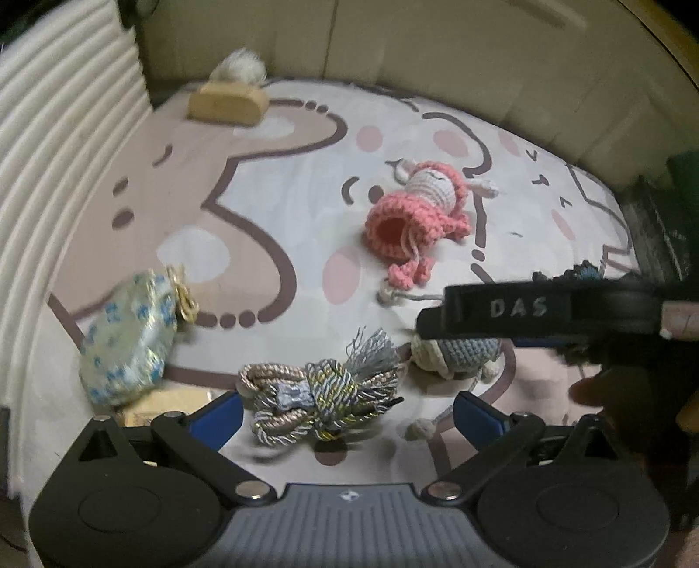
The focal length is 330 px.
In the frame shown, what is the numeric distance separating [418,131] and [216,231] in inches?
9.14

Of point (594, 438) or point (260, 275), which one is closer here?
point (594, 438)

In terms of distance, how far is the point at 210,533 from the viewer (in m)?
0.044

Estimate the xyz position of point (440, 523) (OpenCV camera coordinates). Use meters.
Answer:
(0.016, 0.039, 0.050)

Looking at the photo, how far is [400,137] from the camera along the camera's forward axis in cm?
30.4

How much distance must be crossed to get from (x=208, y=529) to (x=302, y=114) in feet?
1.196

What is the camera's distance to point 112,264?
213 millimetres

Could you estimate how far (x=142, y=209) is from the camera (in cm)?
23.6

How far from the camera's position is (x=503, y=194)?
0.290 meters

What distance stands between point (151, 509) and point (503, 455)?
8.0 centimetres

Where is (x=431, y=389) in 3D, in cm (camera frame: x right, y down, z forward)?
(5.0, 4.9, 20.3)

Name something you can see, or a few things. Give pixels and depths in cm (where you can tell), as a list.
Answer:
- ribbed white cushion (57, 153)
- grey tassel (323, 393)
- blue-flowered brocade pouch (127, 336): 15.4 cm
- white pom-pom (243, 67)

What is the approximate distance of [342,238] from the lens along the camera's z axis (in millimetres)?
253

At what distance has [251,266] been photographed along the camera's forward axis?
0.770ft

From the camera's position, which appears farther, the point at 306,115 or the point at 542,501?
the point at 306,115

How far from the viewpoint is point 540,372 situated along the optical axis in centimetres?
22.4

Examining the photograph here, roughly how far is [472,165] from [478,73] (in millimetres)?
130

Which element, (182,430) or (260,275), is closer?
(182,430)
